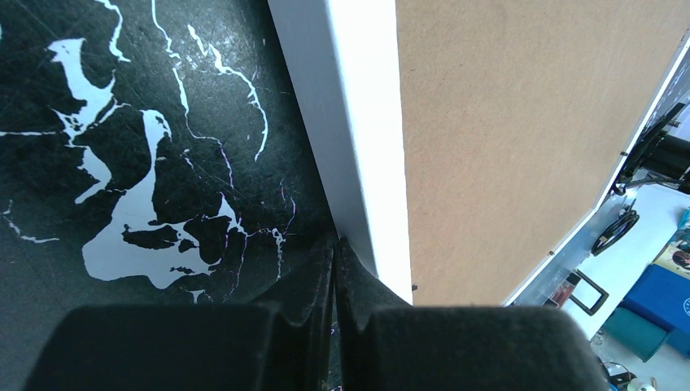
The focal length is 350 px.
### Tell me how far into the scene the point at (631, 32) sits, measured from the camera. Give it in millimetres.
The depth is 210 millimetres.

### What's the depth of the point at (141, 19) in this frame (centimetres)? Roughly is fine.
7 centimetres or so.

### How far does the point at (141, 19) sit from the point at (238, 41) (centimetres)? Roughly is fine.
Around 2 centimetres.

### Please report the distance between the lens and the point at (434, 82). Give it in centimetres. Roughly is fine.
About 11 centimetres.

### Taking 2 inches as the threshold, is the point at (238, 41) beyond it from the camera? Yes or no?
yes

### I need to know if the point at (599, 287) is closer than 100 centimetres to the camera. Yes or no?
no

